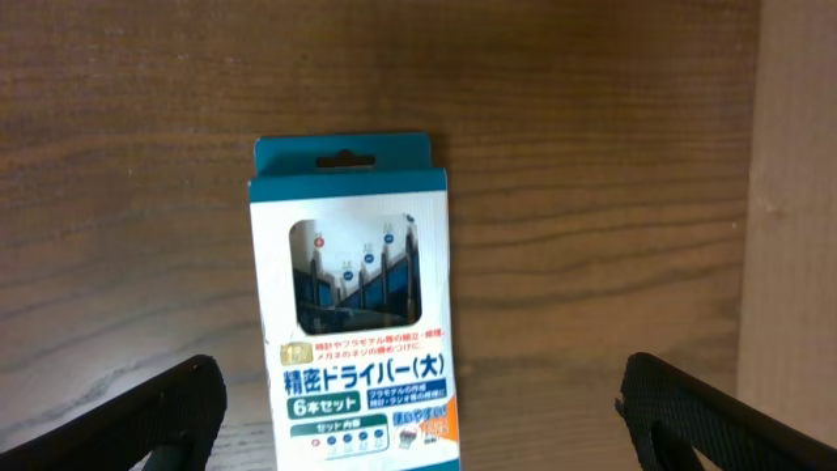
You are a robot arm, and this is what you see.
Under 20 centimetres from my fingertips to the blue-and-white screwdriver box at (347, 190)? yes
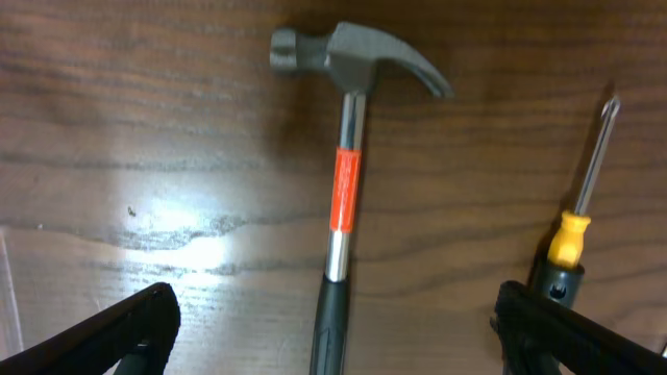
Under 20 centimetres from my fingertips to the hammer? yes
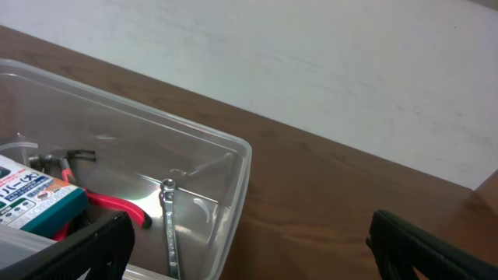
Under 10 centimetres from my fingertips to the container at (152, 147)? no
